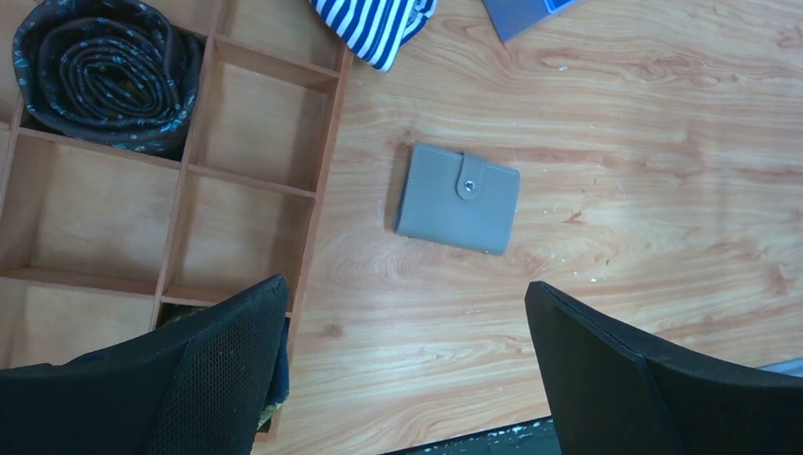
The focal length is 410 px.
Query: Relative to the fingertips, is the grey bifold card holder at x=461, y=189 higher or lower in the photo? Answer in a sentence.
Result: In the photo, the grey bifold card holder at x=461, y=189 appears higher than the fingertips.
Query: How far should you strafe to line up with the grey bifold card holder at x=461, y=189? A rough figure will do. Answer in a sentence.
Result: In the left-right direction, the grey bifold card holder at x=461, y=189 is displaced from the claw by 4 centimeters right.
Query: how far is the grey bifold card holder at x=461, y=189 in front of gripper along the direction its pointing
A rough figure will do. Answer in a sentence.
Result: Projected onto the approach axis, the distance from the fingertips to the grey bifold card holder at x=461, y=189 comes to 17 centimeters.
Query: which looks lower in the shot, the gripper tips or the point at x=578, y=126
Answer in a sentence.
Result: The gripper tips are lower in the shot.
